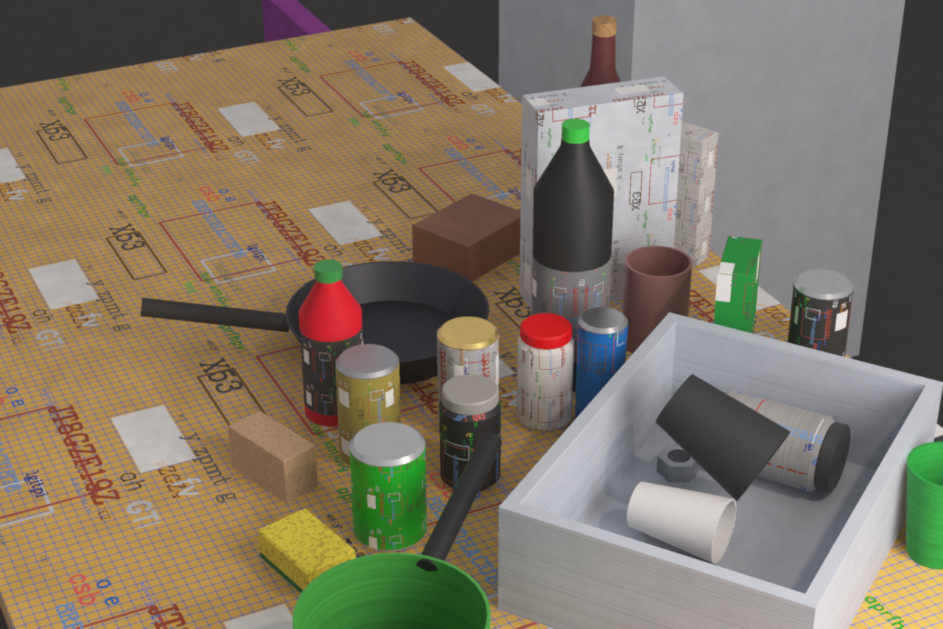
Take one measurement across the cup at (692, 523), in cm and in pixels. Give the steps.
Physical size ≈ 10.7 cm
Endpoints: (628, 511), (732, 532)
Size in pixels = √((732 - 628)² + (532 - 511)²) = 106 px
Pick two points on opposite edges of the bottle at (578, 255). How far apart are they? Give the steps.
Physical size ≈ 8.6 cm
Endpoints: (532, 254), (610, 256)
Size in pixels = √((610 - 532)² + (256 - 254)²) = 78 px
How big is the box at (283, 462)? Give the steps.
Physical size ≈ 11.3 cm
Endpoints: (228, 426), (318, 486)
Size in pixels = √((318 - 228)² + (486 - 426)²) = 108 px
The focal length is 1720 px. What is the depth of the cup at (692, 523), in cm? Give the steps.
Depth = focal length · physical size / size in pixels = 1720 · 10.7 / 106 = 173.6 cm
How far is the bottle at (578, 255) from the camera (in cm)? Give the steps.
Depth = focal length · physical size / size in pixels = 1720 · 8.6 / 78 = 189.6 cm
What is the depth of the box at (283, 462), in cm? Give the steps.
Depth = focal length · physical size / size in pixels = 1720 · 11.3 / 108 = 180.0 cm
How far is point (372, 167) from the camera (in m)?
2.47
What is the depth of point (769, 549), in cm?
170.0
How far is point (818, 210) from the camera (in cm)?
341.3
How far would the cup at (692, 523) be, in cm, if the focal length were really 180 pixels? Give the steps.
Depth = focal length · physical size / size in pixels = 180 · 10.7 / 106 = 18.2 cm
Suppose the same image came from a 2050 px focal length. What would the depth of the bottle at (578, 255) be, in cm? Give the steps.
Depth = focal length · physical size / size in pixels = 2050 · 8.6 / 78 = 226.0 cm
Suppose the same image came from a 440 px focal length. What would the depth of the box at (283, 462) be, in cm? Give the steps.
Depth = focal length · physical size / size in pixels = 440 · 11.3 / 108 = 46.0 cm
